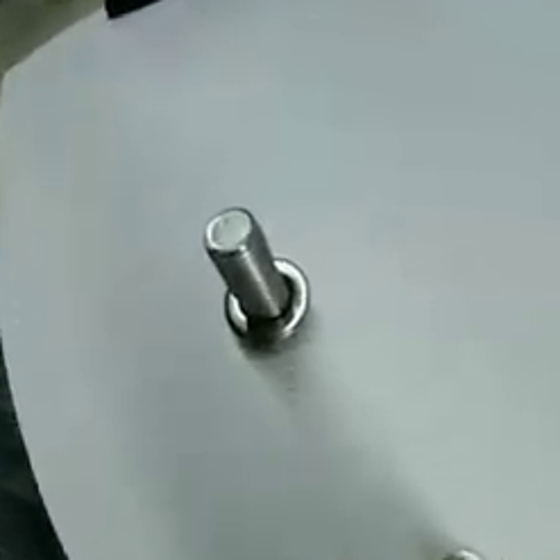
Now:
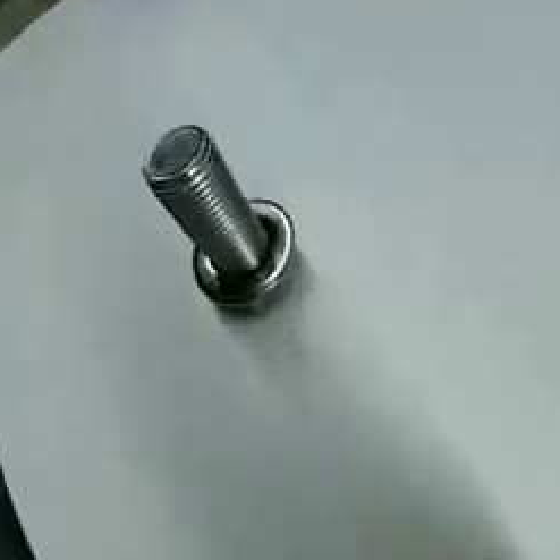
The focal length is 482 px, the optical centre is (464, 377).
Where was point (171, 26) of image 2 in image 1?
[190, 60]
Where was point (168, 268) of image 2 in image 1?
[191, 301]
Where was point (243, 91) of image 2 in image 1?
[260, 142]
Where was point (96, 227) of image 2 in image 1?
[123, 256]
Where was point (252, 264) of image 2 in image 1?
[275, 312]
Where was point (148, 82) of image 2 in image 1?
[169, 118]
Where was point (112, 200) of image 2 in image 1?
[138, 232]
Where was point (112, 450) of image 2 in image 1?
[140, 459]
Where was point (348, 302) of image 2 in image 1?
[352, 347]
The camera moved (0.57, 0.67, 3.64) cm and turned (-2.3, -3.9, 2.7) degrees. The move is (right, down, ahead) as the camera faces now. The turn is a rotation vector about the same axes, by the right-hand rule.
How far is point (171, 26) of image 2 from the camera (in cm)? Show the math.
Match in image 1: (190, 60)
Lens distortion: too large to triangulate
Depth ≈ 19.3 cm
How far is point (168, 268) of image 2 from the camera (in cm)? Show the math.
Match in image 1: (191, 301)
Lens distortion: too large to triangulate
Depth ≈ 15.3 cm
